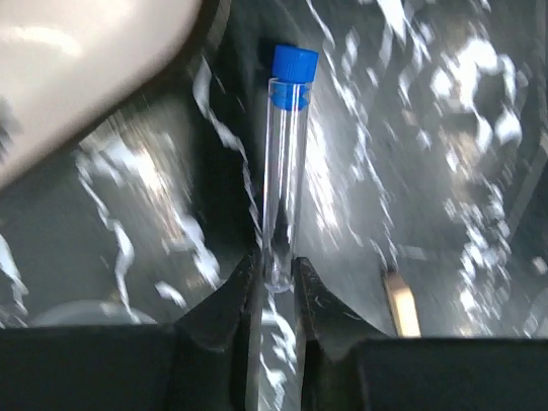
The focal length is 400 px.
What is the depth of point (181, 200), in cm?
14.2
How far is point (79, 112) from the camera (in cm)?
11.6
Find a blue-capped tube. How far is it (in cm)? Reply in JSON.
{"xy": [295, 64], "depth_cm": 10.8}
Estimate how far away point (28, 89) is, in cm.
11.3
